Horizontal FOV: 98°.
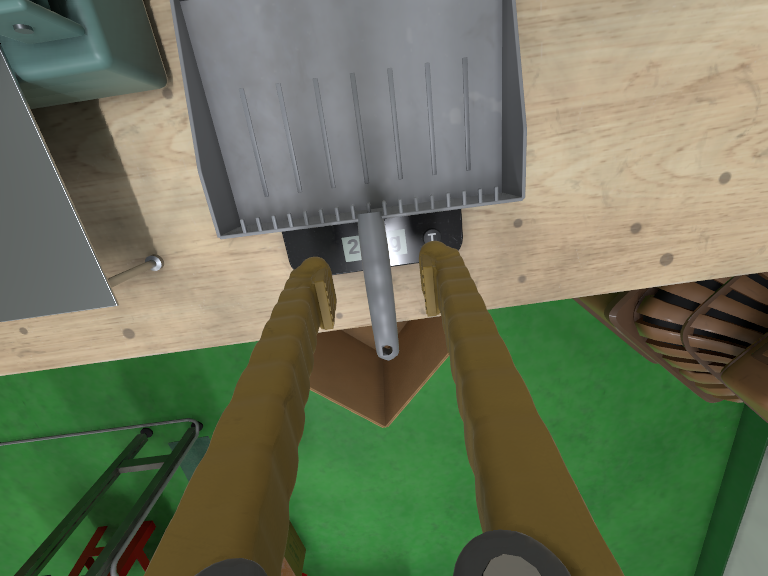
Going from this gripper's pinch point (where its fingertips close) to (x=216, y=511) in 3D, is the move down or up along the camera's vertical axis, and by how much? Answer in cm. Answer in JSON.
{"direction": "down", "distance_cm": 5.3}

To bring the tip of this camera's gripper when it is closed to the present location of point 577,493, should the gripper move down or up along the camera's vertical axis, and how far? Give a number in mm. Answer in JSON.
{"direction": "down", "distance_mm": 45}

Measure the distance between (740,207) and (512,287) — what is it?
0.233 metres

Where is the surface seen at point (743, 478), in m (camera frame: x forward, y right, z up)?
(1.614, 1.725, -0.914)

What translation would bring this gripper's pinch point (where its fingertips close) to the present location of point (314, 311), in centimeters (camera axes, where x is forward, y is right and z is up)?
(-4.2, -3.5, -1.9)

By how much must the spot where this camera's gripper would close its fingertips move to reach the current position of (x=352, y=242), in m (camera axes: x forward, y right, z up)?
(0.086, -0.025, 0.037)

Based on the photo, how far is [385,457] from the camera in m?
1.624

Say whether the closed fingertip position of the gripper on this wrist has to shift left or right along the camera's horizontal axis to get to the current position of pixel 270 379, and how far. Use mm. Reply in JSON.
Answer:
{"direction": "left", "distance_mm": 33}

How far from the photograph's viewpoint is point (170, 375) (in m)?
1.434

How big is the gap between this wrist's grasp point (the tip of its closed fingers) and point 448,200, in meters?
0.088

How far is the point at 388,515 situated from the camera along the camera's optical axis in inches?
69.46

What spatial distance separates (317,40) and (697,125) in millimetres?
344

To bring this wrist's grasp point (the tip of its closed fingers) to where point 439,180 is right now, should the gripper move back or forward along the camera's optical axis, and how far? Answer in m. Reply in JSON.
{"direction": "forward", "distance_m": 0.065}

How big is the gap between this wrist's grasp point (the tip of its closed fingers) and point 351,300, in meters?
0.132

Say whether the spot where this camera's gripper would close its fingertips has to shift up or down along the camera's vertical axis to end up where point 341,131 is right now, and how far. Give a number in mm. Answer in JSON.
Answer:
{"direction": "up", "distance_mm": 126}

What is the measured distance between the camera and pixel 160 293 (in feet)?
1.156

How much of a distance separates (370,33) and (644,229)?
0.317 metres

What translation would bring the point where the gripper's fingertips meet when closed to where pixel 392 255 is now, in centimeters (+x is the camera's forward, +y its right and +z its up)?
(9.1, 1.3, 2.6)

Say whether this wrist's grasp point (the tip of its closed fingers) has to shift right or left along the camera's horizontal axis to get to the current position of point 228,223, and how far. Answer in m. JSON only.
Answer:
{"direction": "left", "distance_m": 0.126}

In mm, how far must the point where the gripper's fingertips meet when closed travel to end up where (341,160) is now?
123
